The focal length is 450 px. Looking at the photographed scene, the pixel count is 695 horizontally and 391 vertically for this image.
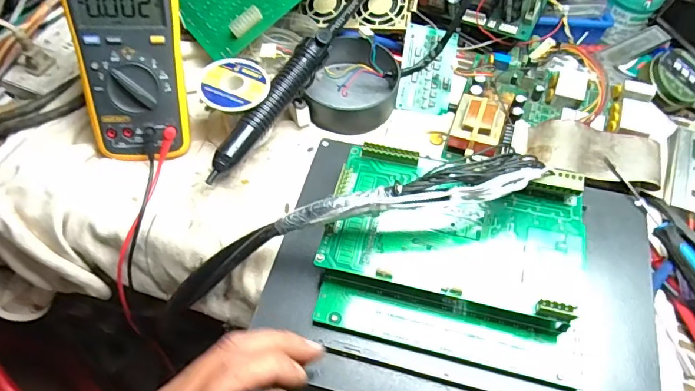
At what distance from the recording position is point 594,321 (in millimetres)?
348

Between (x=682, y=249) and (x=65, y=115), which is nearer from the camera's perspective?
(x=682, y=249)

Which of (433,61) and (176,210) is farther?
(433,61)

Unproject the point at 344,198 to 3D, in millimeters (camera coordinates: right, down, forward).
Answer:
(-2, 2, 334)

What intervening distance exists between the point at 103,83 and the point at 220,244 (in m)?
0.170

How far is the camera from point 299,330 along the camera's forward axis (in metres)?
0.358

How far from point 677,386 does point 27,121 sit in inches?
24.08

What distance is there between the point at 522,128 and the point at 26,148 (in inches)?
18.35

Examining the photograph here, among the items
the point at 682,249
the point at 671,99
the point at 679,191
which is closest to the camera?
the point at 682,249

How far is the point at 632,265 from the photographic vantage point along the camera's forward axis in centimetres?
37.6

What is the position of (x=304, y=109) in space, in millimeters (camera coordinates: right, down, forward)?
(-44, -87, 457)

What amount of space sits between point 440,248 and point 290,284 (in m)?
0.128

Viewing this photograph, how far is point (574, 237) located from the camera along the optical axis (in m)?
0.354

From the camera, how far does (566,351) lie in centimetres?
33.4

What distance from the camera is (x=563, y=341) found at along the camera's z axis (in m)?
0.339

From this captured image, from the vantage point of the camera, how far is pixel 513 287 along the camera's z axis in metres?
0.335

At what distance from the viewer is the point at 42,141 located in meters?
0.426

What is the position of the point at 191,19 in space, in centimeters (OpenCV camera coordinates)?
(-16.8, -18.9, 48.7)

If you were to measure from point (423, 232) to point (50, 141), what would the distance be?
1.169 ft

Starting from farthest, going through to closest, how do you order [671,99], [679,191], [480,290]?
[671,99]
[679,191]
[480,290]

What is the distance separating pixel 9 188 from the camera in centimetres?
39.8

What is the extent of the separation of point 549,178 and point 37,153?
45.0 centimetres

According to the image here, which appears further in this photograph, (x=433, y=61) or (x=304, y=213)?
(x=433, y=61)
